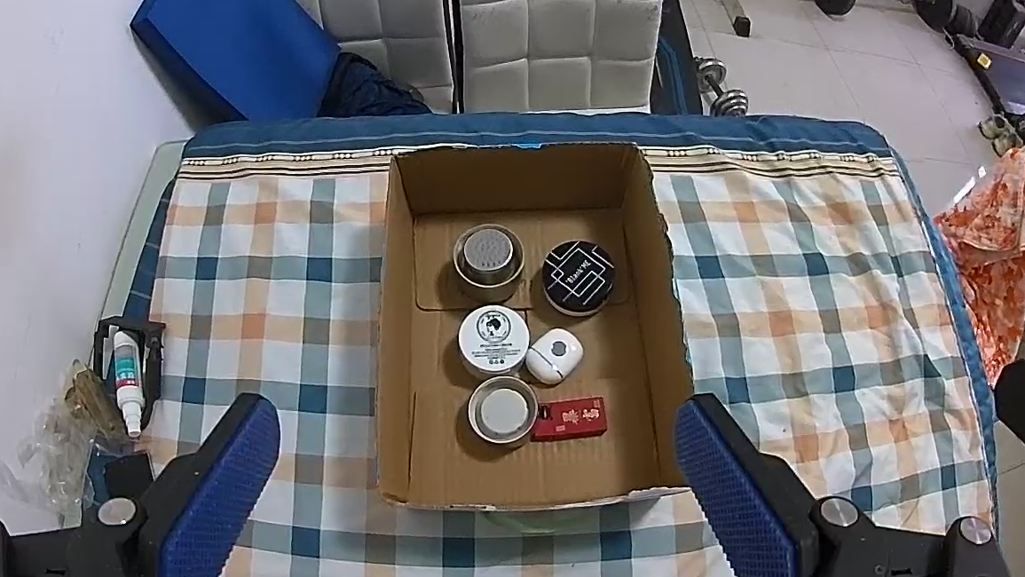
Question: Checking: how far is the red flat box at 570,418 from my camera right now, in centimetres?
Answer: Close to 49.9 cm.

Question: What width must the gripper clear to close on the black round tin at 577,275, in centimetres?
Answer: Somewhere near 7.7 cm.

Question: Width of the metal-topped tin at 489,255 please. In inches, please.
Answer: Around 2.8 in across.

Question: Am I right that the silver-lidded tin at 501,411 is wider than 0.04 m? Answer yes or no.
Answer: yes

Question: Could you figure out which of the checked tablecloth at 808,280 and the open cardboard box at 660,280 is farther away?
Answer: I think the checked tablecloth.

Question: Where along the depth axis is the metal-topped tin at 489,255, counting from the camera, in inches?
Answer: Its depth is about 21.3 in.

